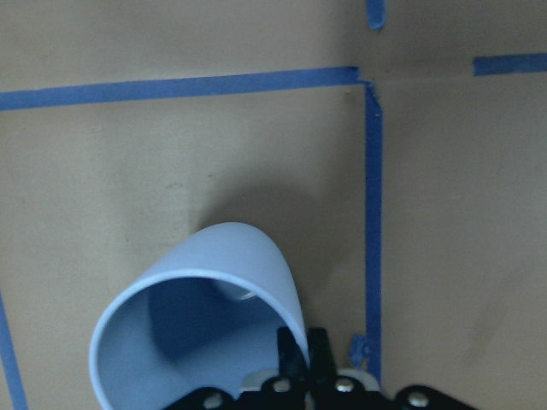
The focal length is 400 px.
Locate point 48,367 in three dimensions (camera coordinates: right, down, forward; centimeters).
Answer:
(-15.1, 10.7, 25.9)

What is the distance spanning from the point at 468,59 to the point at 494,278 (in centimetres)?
13.5

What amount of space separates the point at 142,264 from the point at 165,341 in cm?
7.5

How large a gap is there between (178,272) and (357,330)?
6.38 inches

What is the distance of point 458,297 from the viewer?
25.2cm

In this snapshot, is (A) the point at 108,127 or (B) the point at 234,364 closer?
(B) the point at 234,364

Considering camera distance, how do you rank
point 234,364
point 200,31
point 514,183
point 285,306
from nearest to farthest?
point 285,306 < point 234,364 < point 200,31 < point 514,183

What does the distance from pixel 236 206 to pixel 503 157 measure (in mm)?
159

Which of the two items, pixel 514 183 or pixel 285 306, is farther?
pixel 514 183

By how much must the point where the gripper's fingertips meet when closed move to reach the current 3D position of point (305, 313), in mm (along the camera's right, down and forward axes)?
(6, 11, 92)

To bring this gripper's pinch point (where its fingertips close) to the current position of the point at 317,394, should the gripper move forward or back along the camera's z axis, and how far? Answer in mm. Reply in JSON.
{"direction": "back", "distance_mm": 49}

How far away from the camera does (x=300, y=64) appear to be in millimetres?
217

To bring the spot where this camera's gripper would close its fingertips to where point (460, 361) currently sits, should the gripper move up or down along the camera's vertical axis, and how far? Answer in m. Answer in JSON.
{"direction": "down", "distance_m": 0.046}

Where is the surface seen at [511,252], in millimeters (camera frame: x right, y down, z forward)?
(145, 30, 245)

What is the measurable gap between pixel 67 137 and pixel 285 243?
0.456 feet

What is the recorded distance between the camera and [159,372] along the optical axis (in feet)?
0.542

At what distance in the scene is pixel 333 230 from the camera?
0.239m

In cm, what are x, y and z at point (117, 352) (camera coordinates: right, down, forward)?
(-5.9, 5.5, 14.5)

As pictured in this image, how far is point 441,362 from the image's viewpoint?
0.263 m

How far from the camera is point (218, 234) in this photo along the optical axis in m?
0.180

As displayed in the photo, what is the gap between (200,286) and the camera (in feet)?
0.749

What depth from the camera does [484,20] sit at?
0.697ft

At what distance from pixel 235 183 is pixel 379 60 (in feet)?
0.347

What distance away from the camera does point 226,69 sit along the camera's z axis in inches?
8.53

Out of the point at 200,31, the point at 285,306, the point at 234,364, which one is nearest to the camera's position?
the point at 285,306

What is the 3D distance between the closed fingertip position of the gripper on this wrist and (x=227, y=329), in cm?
6.1

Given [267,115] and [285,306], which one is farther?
[267,115]
